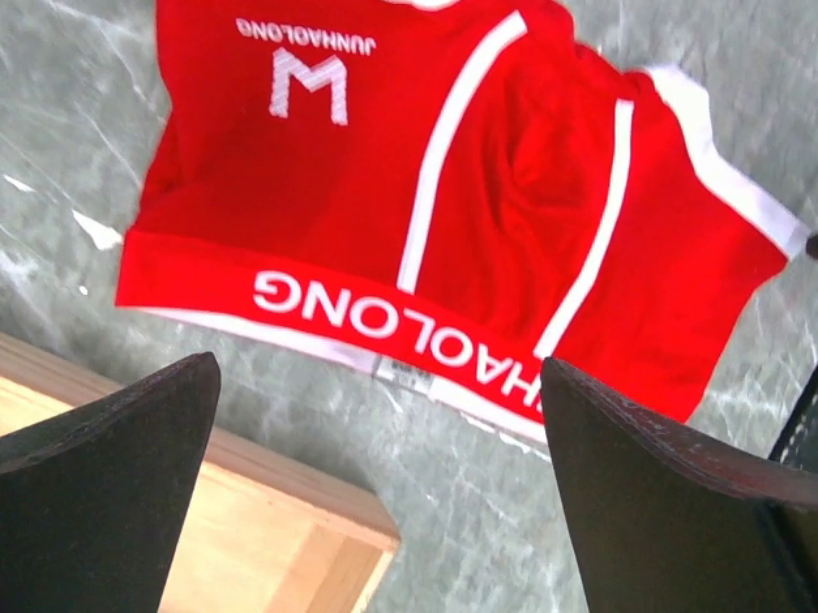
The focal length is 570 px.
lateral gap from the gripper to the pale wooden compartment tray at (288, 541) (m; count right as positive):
-0.051
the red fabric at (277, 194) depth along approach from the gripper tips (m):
0.123
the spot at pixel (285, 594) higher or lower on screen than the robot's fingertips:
lower
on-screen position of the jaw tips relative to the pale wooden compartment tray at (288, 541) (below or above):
above
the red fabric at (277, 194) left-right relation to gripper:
left
